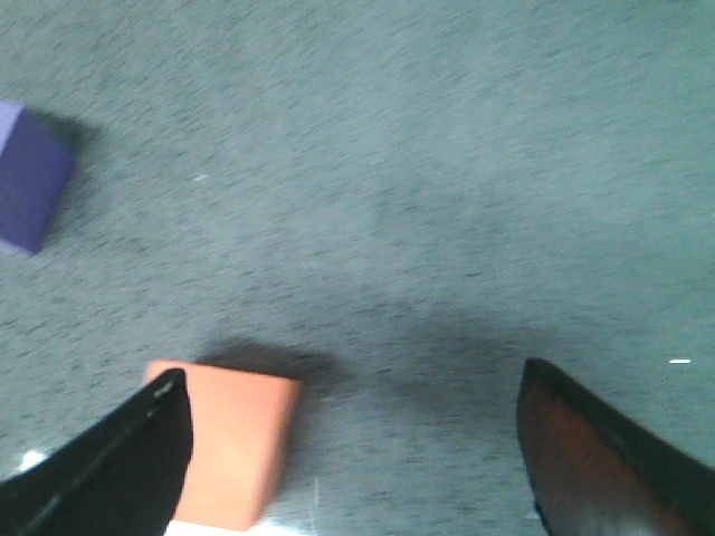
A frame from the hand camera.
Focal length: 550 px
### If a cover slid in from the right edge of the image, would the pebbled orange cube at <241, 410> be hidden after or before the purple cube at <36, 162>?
before

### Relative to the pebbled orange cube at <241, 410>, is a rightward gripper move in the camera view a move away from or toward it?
away from

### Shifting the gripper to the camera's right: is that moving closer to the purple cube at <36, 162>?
no

